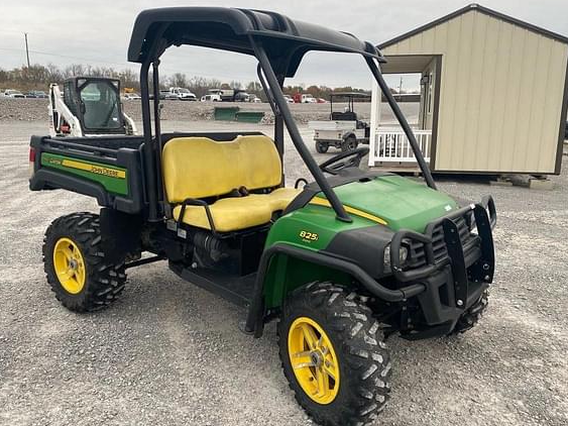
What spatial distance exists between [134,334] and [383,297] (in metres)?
1.96

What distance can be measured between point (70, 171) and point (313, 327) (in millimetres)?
2428

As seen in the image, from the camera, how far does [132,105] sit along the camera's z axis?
32.2 meters

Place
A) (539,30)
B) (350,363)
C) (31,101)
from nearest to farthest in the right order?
(350,363)
(539,30)
(31,101)

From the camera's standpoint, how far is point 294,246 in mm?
2532

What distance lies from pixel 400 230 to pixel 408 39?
812 cm

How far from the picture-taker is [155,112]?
3.36m

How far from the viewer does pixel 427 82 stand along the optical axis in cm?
1375

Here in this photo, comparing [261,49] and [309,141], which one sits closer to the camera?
[261,49]

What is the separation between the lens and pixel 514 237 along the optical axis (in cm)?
598

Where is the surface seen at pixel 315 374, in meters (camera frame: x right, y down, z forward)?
(0.16, 0.85, 2.66)

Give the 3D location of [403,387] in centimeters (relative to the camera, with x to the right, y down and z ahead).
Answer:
(68, 99, 289)

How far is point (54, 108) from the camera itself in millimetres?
11403

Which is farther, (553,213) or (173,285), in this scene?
(553,213)

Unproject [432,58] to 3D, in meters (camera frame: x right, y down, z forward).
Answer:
(3.10, -3.24, 10.68)

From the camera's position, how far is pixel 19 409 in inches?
102

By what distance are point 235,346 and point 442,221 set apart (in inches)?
62.7

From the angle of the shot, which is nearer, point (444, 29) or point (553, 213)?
point (553, 213)

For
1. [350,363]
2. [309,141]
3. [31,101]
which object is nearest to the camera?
[350,363]

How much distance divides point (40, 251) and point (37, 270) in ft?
1.85

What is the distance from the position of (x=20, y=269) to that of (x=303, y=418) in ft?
11.1

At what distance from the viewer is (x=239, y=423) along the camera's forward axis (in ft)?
8.30

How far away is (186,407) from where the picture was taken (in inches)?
105
